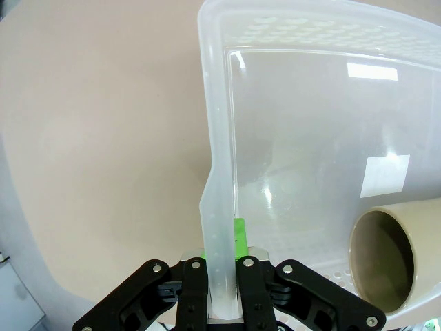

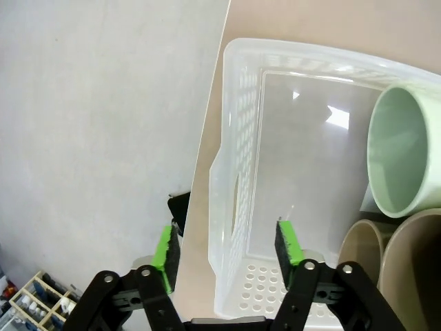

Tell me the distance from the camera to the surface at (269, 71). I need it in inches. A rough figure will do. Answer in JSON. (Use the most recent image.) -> {"estimate_in": 7}
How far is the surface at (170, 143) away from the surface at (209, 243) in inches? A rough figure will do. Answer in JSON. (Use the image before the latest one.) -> {"estimate_in": 7}
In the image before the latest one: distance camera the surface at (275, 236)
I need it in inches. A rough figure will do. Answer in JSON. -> {"estimate_in": 10}
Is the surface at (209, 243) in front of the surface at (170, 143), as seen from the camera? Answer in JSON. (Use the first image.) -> {"estimate": true}
